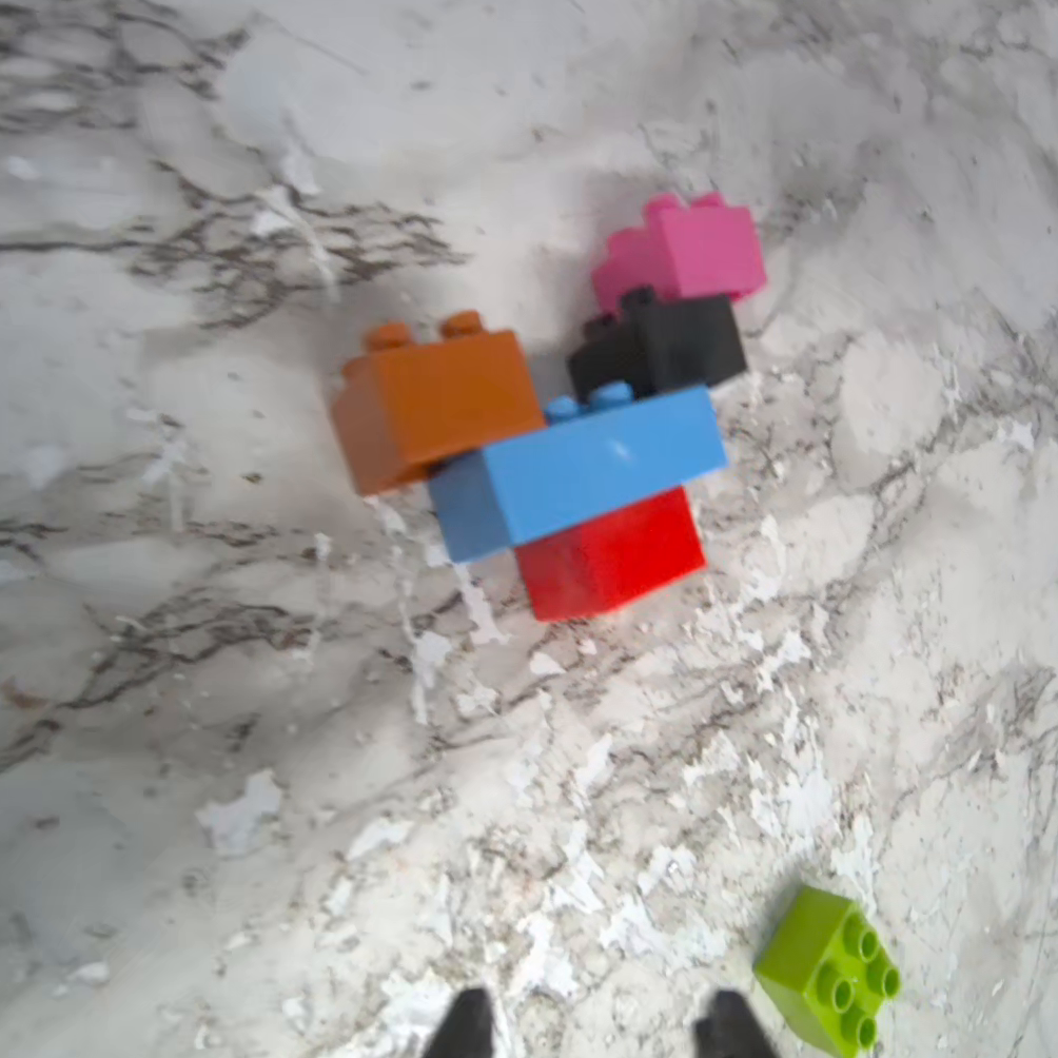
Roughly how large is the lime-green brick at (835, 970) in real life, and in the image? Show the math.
Actual size ≈ 3.8 cm
Endpoints: (796, 1032), (867, 921)
Size in pixels = sqrt((867 - 796)^2 + (1032 - 921)^2) = 132 px
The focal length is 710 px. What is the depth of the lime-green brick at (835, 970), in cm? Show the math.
Distance = focal length * actual size / size in pixels = 710 * 3.8 / 132 = 20.4 cm
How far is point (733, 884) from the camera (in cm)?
21.1
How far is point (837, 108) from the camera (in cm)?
25.8
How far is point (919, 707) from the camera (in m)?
0.27
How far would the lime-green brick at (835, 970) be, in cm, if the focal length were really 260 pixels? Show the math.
Distance = focal length * actual size / size in pixels = 260 * 3.8 / 132 = 7.5 cm
